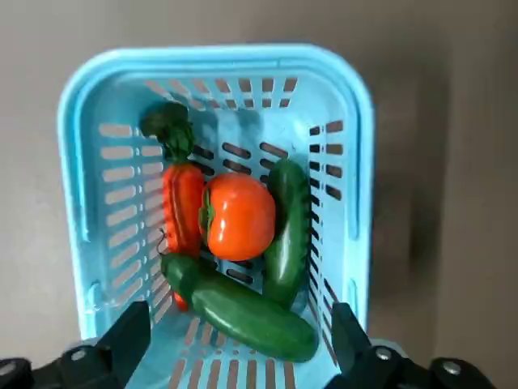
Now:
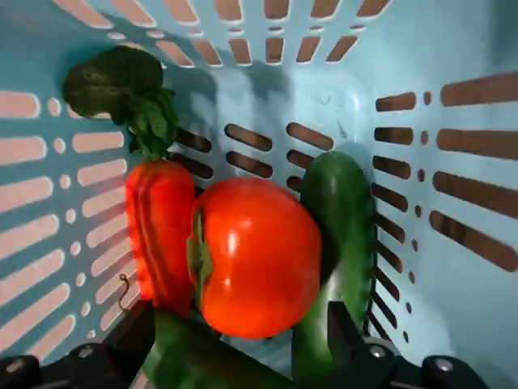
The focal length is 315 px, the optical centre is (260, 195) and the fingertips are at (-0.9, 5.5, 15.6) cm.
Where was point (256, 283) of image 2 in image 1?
[238, 227]
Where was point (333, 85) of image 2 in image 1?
[286, 120]
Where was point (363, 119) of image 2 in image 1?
[304, 140]
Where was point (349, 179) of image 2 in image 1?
[294, 174]
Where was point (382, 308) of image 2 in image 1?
[314, 251]
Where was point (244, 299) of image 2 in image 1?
[231, 237]
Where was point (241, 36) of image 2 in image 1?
[231, 98]
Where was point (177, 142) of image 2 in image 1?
[193, 153]
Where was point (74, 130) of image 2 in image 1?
[142, 144]
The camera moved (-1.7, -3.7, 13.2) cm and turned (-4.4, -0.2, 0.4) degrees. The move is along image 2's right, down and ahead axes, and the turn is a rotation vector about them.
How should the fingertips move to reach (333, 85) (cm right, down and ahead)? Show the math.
In image 1: (286, 120)
Lens distortion: small
With the camera's turn undone = (286, 120) rotated by (4.4, 0.2, -0.4) degrees = (287, 94)
Parallax in x = 287 - 333 = -46 px
Pixels from centre = 287 - 260 = 27 px
Depth = (focal length * move right - pixels from centre * move ahead) / parallax = (315 * (-1.7) - 27 * 13.2) / (-46) = (-535.5 - 356.4) / (-46) = -891.9 / (-46) = 19.4 cm
Right of the camera = (x - centre x) * depth / focal length = (333 - 260) * 19.4 / 315 = 4.5 cm
Down from the camera = (y - centre y) * depth / focal length = (85 - 195) * 19.4 / 315 = -6.8 cm
Offset = (right, down, depth) - fingertips = (4.5, -6.8, 19.4) - (-0.9, 5.5, 15.6) = (5.4, -12.3, 3.8) cm
Would closing now pinch that exact spot? no
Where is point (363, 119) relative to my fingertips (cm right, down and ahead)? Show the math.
In image 1: (304, 140)
Lens distortion: small
With the camera's turn undone = (304, 140) rotated by (4.4, 0.2, -0.4) degrees = (305, 114)
Parallax in x = 305 - 363 = -58 px
Pixels from centre = 305 - 260 = 45 px
Depth = (focal length * move right - pixels from centre * move ahead) / parallax = (315 * (-1.7) - 45 * 13.2) / (-58) = (-535.5 - 594) / (-58) = -1129.5 / (-58) = 19.5 cm
Right of the camera: about 6.5 cm
Down from the camera: about -4.8 cm
Offset = (right, down, depth) - fingertips = (6.5, -4.8, 19.5) - (-0.9, 5.5, 15.6) = (7.4, -10.3, 3.9) cm
Would closing now pinch that exact spot? no
